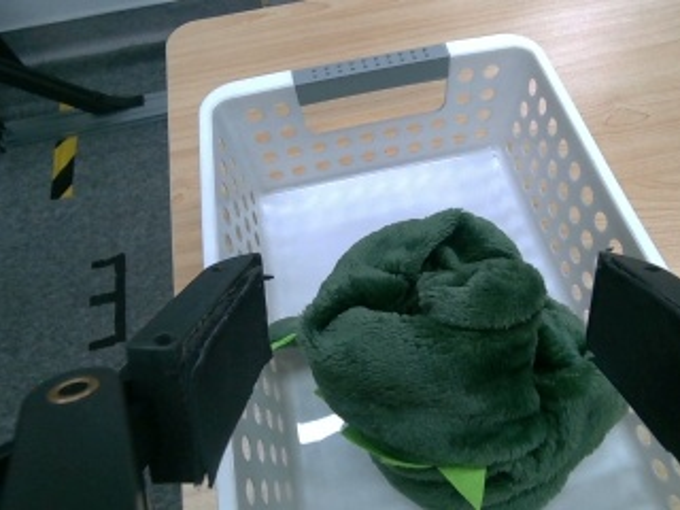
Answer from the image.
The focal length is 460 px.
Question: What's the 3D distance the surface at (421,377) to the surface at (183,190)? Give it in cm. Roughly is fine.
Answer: About 22cm apart.

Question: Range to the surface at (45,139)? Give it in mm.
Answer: About 1180mm.

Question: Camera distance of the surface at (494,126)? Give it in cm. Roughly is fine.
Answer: I'd say 27cm.

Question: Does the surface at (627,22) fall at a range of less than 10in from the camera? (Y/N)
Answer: N.

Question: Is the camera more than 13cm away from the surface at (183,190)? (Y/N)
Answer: Y.

